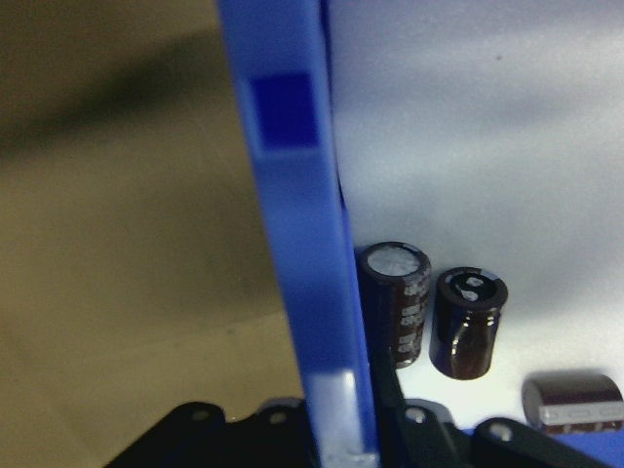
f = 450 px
Query: what depth is the spot at <135, 329> at
Give it in meters. Answer in a sentence.
Result: It's 0.307 m away.
Query: The spot at <228, 360> is less than 0.26 m from camera, true? (Y/N)
Result: N
Query: Need depth of the spot at <18, 183> from the camera. Give it in meters. Tell me briefly.
Result: Maybe 0.250 m.
